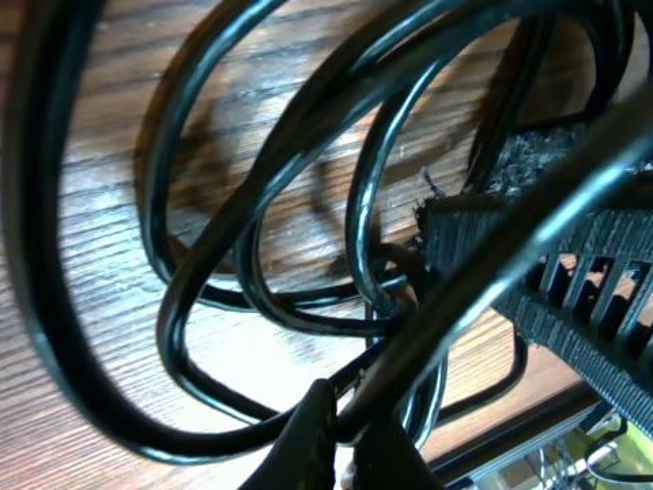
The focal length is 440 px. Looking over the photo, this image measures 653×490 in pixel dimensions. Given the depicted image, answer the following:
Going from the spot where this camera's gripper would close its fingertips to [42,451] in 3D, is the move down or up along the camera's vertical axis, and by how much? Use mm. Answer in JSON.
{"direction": "down", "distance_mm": 23}

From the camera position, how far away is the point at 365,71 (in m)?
0.072

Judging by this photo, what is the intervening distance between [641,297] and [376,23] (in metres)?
0.061

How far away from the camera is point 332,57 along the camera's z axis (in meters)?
0.073

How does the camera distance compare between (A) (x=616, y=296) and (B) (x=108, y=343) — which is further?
(B) (x=108, y=343)

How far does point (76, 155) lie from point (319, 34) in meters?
0.044

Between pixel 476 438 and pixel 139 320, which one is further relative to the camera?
pixel 476 438

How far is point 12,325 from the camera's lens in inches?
3.58

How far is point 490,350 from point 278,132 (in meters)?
0.177

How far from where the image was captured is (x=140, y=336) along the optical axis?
0.108 m

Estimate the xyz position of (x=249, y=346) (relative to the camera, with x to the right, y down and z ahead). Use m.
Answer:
(-0.022, 0.029, 0.129)

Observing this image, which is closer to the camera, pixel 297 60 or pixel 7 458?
pixel 297 60

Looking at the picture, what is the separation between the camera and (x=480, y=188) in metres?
0.110

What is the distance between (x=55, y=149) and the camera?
69 millimetres

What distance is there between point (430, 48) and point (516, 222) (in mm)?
31

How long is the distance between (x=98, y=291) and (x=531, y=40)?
0.339 feet

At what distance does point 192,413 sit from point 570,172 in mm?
129

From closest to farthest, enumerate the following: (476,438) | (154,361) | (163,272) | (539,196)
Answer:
1. (539,196)
2. (163,272)
3. (154,361)
4. (476,438)

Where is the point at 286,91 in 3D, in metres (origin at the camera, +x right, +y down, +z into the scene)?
(-0.007, -0.027, 0.078)

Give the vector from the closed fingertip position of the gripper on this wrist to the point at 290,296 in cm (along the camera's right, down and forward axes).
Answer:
(-1.4, -2.1, 2.2)

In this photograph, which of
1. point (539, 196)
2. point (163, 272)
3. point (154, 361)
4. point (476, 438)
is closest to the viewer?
point (539, 196)

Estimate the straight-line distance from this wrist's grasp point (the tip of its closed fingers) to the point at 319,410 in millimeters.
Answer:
20

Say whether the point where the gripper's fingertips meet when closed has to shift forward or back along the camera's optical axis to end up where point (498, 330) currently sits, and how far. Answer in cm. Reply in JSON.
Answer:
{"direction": "forward", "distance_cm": 10.3}

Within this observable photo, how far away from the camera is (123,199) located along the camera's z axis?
81mm

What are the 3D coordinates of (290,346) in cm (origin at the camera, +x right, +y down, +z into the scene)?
(-1.1, 3.1, 13.8)

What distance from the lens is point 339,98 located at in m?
0.072

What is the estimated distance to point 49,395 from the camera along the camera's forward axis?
110 millimetres
